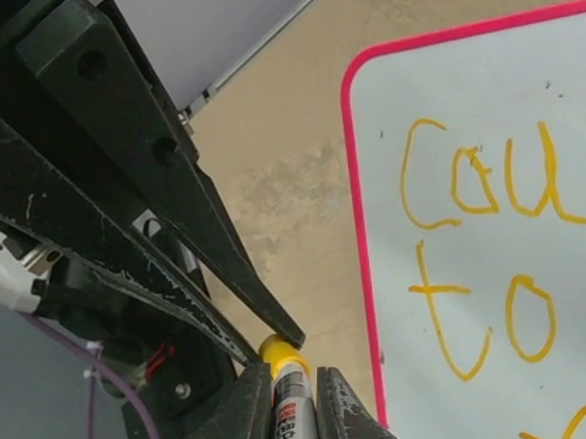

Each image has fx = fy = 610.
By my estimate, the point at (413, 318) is 34.1 centimeters from the camera.
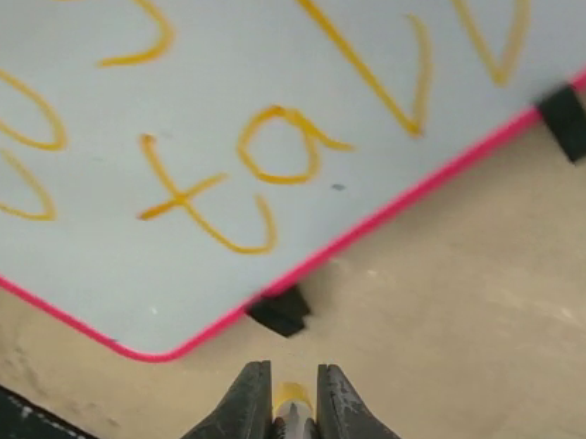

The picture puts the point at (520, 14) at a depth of 19.4 centimeters.
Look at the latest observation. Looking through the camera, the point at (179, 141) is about 23.6 centimeters away.
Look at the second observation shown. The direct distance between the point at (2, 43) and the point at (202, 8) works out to 7.2 centimeters.
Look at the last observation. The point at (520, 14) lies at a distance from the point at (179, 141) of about 12.6 centimeters.
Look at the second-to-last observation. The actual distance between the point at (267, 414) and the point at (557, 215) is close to 22.1 centimeters.
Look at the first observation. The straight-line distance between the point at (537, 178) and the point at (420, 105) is 6.9 centimeters.
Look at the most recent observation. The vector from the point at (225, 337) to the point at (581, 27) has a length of 22.7 centimeters.
